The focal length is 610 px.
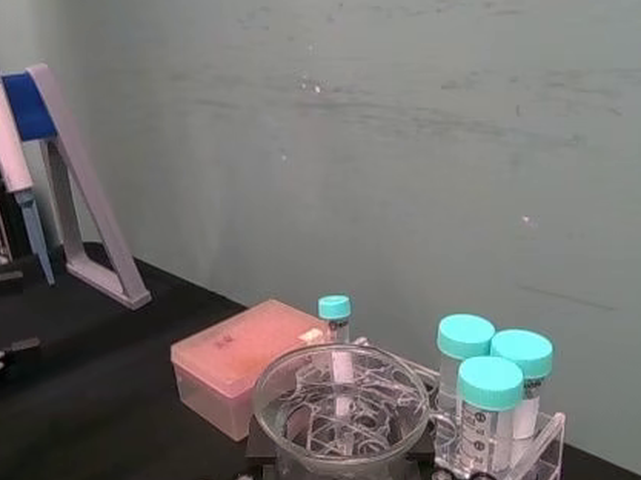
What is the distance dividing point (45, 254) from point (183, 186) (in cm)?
59.9

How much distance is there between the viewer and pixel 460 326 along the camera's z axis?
378 mm

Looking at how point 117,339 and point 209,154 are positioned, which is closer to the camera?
point 117,339

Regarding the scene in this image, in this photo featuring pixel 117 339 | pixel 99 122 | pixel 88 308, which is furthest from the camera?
pixel 99 122

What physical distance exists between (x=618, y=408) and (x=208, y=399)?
1.649 ft

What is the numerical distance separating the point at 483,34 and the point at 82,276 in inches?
22.17

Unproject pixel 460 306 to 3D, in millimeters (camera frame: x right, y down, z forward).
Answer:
(187, 89, 827)

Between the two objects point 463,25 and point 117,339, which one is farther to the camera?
point 463,25

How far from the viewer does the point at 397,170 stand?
2.701 feet

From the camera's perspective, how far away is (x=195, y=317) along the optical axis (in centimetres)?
65.6

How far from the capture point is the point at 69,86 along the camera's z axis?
1380mm

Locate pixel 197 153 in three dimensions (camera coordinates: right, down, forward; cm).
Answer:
(-23.1, -16.3, 112.1)

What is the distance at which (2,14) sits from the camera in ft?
4.96

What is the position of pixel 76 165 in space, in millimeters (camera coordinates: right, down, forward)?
(-263, -80, 635)

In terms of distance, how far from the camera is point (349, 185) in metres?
0.89

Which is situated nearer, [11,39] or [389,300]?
[389,300]

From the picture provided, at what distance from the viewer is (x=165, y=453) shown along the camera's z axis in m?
0.46

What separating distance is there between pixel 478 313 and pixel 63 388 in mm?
518

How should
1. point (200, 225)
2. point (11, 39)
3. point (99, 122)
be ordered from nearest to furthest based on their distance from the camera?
point (200, 225), point (99, 122), point (11, 39)

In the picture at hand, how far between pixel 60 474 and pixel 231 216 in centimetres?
70.2

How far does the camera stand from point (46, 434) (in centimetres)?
48.8

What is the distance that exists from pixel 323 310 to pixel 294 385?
0.824ft

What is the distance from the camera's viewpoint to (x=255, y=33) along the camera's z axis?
91.6 centimetres
